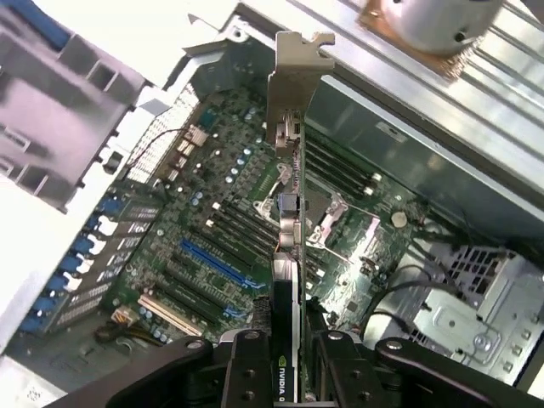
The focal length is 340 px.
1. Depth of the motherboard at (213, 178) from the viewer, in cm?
41.7 centimetres
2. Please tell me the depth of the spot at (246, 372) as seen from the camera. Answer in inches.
3.3 inches
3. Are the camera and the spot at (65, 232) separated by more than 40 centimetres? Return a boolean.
False
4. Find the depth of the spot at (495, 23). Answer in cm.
46.7 centimetres
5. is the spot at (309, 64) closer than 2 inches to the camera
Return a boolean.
False
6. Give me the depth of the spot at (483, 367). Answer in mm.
337 millimetres
